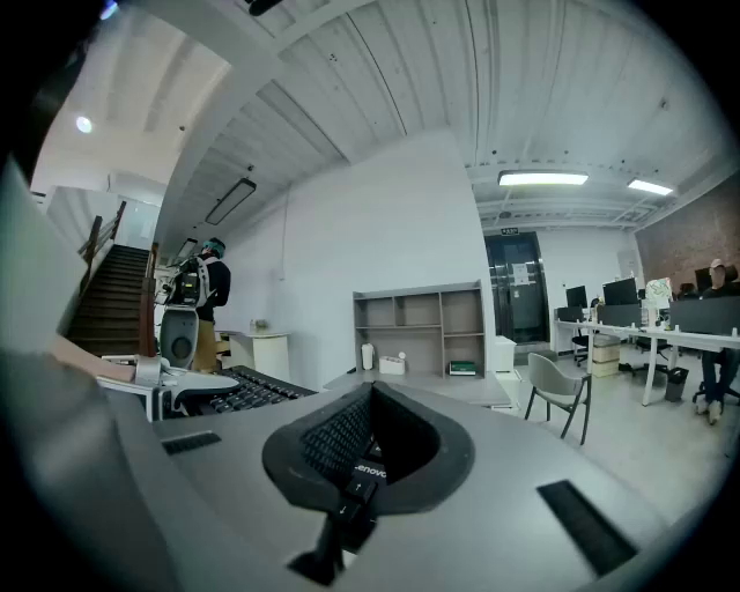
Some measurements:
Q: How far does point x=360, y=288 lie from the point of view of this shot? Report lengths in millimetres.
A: 1447 millimetres
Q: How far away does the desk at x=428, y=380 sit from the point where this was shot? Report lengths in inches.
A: 39 inches
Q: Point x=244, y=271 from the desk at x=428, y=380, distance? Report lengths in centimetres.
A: 286 centimetres
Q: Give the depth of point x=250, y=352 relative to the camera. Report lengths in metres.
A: 1.35 metres
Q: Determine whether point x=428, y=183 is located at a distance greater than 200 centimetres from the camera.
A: no
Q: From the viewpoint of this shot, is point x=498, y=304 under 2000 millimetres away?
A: no
